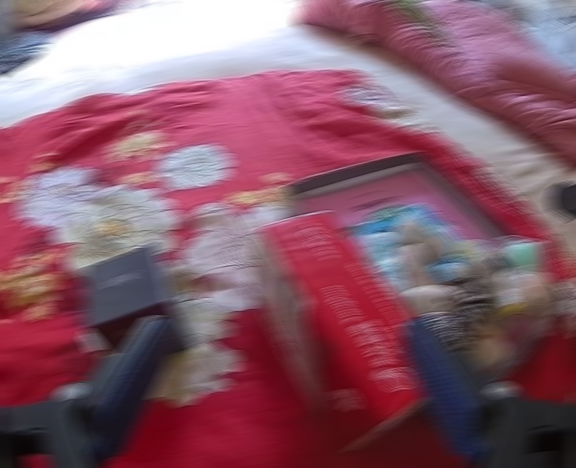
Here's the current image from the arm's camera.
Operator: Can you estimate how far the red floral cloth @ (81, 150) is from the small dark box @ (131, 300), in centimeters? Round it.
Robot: About 38 centimeters.
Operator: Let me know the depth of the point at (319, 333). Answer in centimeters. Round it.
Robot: The camera is 22 centimeters from the point at (319, 333).
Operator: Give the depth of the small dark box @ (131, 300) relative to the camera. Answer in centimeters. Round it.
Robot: That's 25 centimeters.
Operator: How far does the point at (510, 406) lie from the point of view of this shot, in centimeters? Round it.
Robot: Looks like 6 centimeters.
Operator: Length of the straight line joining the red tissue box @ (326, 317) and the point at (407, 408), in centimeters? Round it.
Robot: About 8 centimeters, straight-line.
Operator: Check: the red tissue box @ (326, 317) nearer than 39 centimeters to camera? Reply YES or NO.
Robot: YES
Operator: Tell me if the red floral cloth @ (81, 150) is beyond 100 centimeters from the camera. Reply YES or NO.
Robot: NO
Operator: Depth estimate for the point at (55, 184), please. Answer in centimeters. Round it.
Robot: That's 43 centimeters.
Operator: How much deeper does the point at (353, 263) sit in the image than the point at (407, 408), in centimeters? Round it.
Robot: Looks like 8 centimeters.
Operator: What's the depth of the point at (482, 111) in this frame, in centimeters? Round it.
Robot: Looks like 70 centimeters.
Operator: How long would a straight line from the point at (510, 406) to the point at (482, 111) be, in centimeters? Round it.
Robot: approx 83 centimeters
